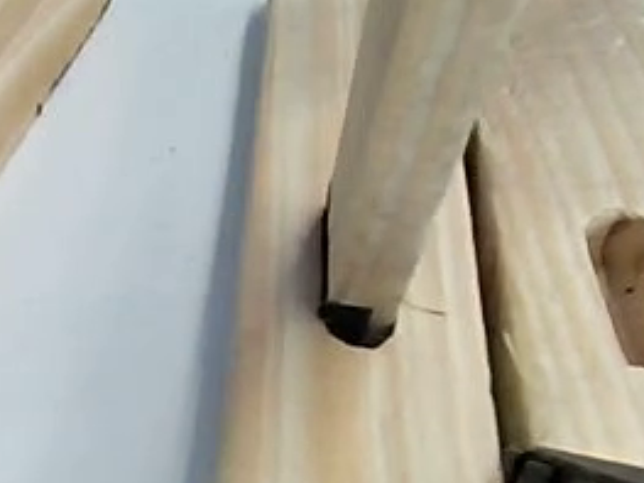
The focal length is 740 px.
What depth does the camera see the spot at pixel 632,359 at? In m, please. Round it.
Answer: 0.13 m
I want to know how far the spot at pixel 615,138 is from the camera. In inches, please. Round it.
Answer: 6 in
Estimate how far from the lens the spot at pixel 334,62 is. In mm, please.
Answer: 158 mm
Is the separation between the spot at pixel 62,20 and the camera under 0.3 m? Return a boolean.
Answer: true
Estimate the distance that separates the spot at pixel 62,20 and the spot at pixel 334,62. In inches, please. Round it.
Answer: 3 in
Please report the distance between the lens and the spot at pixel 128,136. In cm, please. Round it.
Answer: 17 cm
